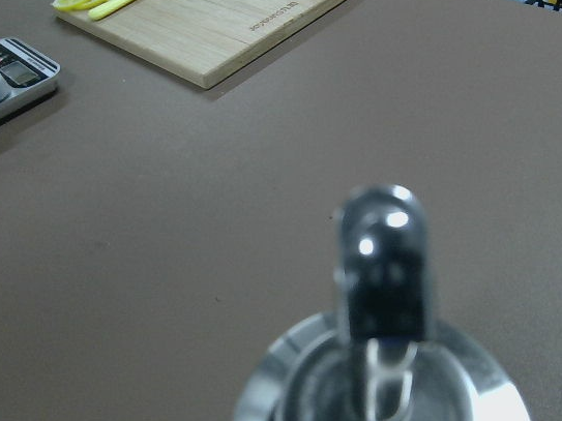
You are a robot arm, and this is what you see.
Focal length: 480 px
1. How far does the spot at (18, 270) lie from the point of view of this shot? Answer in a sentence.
In camera coordinates, the spot at (18, 270) has a depth of 0.347 m.
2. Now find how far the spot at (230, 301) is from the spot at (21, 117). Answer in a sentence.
The direct distance between the spot at (21, 117) and the spot at (230, 301) works out to 0.333 m.
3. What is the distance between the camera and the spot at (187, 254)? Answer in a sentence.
The distance from the camera to the spot at (187, 254) is 0.331 m.
